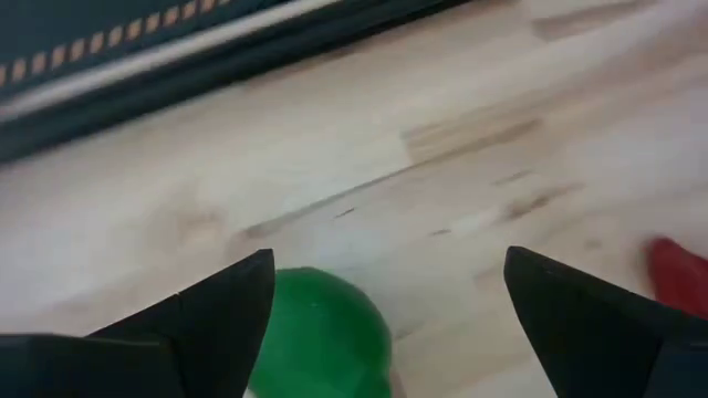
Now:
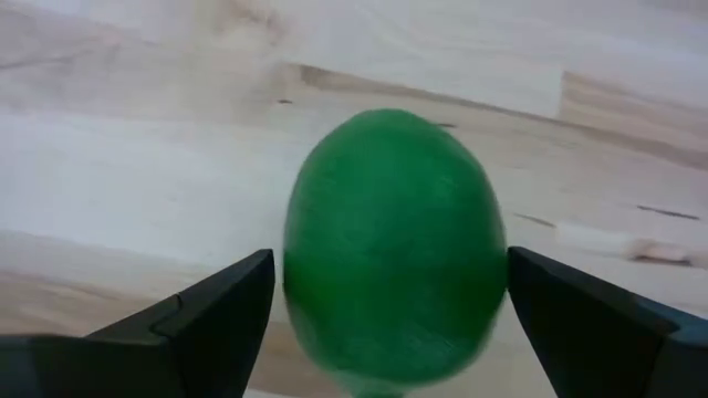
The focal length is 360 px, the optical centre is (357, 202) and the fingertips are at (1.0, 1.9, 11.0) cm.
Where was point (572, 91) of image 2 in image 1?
[411, 142]
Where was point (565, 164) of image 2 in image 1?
[434, 187]
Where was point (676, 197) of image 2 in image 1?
[511, 164]
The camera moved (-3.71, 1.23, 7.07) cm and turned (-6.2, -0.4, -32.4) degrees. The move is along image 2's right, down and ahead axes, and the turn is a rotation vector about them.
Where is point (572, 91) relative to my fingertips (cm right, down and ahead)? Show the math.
In image 1: (411, 142)
Lens distortion: small
With the camera's turn undone = (411, 142) rotated by (6.2, 0.4, 32.4) degrees = (450, 143)
Parallax in x = 450 − 572 = -122 px
Pixels from centre = 450 − 357 = 93 px
Depth = (focal length × move right − pixels from centre × move ahead) ÷ parallax = (360 × (-3.71) − 93 × 7.07) ÷ (-122) = (-1335.6 − 657.51) ÷ (-122) = -1993.11 ÷ (-122) = 16.3 cm
Right of the camera = (x − centre x) × depth ÷ focal length = (572 − 357) × 16.3 ÷ 360 = 9.7 cm
Down from the camera = (y − centre y) × depth ÷ focal length = (91 − 202) × 16.3 ÷ 360 = -5.0 cm
Offset = (right, down, depth) − fingertips = (9.7, -5.0, 16.3) − (1.0, 1.9, 11.0) = (8.7, -6.9, 5.3) cm
Between the fingers? no
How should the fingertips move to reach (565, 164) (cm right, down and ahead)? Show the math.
In image 1: (434, 187)
Lens distortion: small
With the camera's turn undone = (434, 187) rotated by (6.2, 0.4, 32.4) degrees = (444, 194)
Parallax in x = 444 − 565 = -121 px
Pixels from centre = 444 − 357 = 87 px
Depth = (focal length × move right − pixels from centre × move ahead) ÷ parallax = (360 × (-3.71) − 87 × 7.07) ÷ (-121) = (-1335.6 − 615.09) ÷ (-121) = -1950.69 ÷ (-121) = 16.1 cm
Right of the camera = (x − centre x) × depth ÷ focal length = (565 − 357) × 16.1 ÷ 360 = 9.3 cm
Down from the camera = (y − centre y) × depth ÷ focal length = (164 − 202) × 16.1 ÷ 360 = -1.7 cm
Offset = (right, down, depth) − fingertips = (9.3, -1.7, 16.1) − (1.0, 1.9, 11.0) = (8.3, -3.6, 5.1) cm
Between the fingers? no
